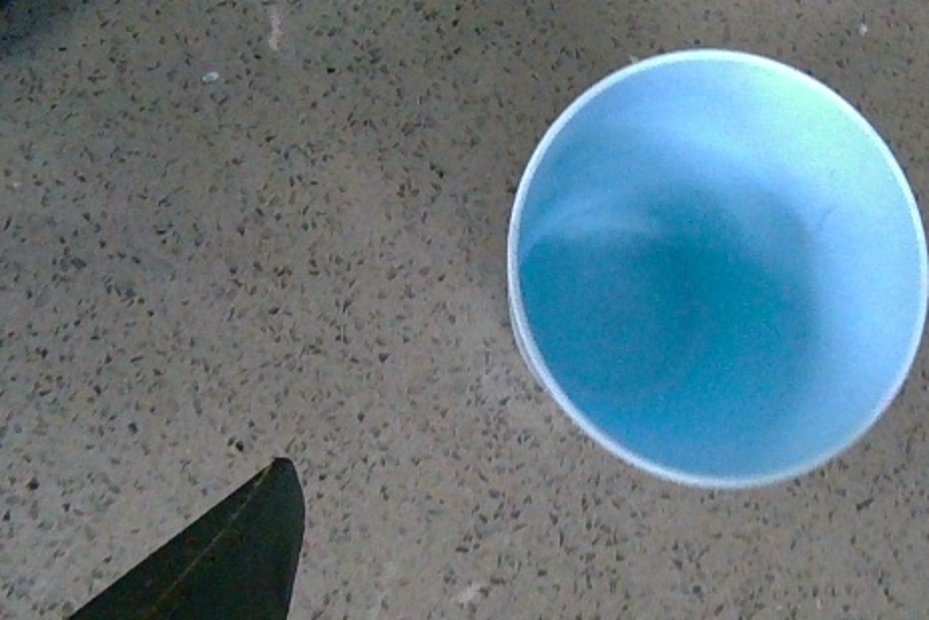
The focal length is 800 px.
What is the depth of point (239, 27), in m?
0.21
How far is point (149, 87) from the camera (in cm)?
20.5
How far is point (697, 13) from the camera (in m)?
0.23
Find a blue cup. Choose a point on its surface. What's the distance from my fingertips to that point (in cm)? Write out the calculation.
Where the fingertips would meet: pixel (613, 493), depth ~ 10.2 cm
Blue cup: pixel (671, 342), depth ~ 21.8 cm
Forward = object depth - fingertip depth = 21.8 - 10.2 = 11.6 cm
Right of the fingertips ~ 2.6 cm
Down from the fingertips ~ -1.7 cm
Distance = sqrt(forward**2 + right**2 + down**2) = sqrt(11.6**2 + 2.6**2 + (-1.7)**2) = 12.0 cm
